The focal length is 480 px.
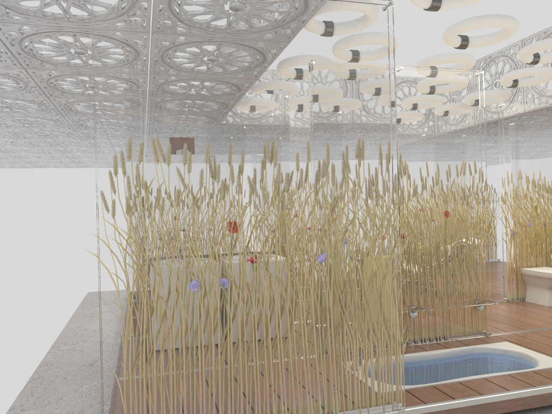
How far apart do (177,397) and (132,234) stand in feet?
3.06

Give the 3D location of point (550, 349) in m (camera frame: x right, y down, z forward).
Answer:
(2.43, 1.26, 4.23)

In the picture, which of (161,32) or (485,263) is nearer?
(161,32)

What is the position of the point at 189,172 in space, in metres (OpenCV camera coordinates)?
(-0.48, -0.19, 2.67)

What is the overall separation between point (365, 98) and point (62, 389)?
3.41 metres

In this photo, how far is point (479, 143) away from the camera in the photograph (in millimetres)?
4666

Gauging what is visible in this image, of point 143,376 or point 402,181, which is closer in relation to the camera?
point 143,376

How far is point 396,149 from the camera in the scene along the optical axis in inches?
119

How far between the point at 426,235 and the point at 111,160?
3.05m

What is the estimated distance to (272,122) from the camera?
2.80 metres

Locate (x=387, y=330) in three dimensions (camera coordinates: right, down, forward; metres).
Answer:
(0.70, 0.77, 2.99)

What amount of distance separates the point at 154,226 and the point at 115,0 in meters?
1.24

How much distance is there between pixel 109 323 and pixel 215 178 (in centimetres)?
97

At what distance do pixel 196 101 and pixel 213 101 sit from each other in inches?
3.8

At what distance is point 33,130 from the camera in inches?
326

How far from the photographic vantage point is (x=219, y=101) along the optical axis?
2721 mm

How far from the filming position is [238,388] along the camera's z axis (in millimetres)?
2732

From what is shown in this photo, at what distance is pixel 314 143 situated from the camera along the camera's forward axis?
2872 millimetres

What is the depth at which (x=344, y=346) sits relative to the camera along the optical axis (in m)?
2.91

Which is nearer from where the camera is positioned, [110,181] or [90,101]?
[110,181]

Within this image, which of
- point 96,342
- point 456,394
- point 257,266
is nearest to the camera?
point 257,266

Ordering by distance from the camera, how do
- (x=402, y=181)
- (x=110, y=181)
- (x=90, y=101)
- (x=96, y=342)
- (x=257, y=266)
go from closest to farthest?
1. (x=110, y=181)
2. (x=257, y=266)
3. (x=402, y=181)
4. (x=96, y=342)
5. (x=90, y=101)

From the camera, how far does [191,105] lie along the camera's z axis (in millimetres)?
2677
